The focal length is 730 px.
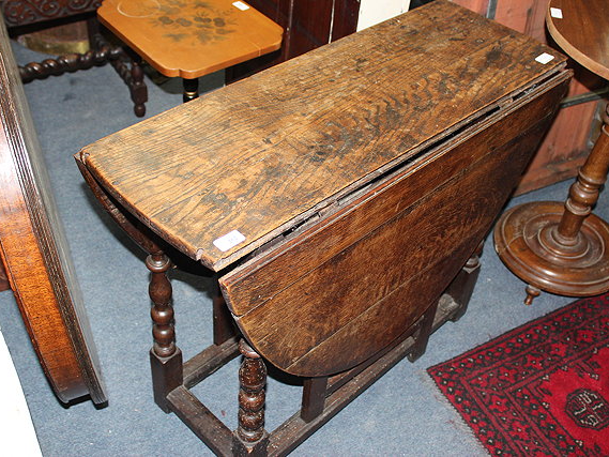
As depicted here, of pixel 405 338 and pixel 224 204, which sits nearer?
pixel 224 204

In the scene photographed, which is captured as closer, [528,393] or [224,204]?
[224,204]

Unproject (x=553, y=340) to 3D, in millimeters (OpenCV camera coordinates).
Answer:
(869, 392, 2544)

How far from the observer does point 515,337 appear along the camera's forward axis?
254 cm

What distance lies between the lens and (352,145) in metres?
1.67

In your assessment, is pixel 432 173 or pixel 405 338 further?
pixel 405 338

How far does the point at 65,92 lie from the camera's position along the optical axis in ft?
11.1

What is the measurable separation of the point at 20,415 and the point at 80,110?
2238mm

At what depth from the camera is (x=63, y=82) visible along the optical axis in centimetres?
346

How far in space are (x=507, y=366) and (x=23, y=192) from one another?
1810 mm

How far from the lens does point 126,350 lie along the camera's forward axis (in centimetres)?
237

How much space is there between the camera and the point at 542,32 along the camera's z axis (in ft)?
8.80

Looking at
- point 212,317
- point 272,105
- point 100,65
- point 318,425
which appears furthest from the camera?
point 100,65

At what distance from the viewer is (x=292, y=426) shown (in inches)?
81.8

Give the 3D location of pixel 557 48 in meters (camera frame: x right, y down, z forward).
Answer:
(0.95, -0.68, 2.75)

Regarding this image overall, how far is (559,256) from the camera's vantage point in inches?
105

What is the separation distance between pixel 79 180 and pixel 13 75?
811mm

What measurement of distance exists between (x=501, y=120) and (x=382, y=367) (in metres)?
0.85

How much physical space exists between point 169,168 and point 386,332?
779mm

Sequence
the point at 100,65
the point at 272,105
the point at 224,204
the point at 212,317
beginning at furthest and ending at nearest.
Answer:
1. the point at 100,65
2. the point at 212,317
3. the point at 272,105
4. the point at 224,204

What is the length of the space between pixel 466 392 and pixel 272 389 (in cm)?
62

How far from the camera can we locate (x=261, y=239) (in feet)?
4.72

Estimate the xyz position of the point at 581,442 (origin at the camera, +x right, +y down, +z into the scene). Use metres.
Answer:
(0.85, 0.66, 2.24)
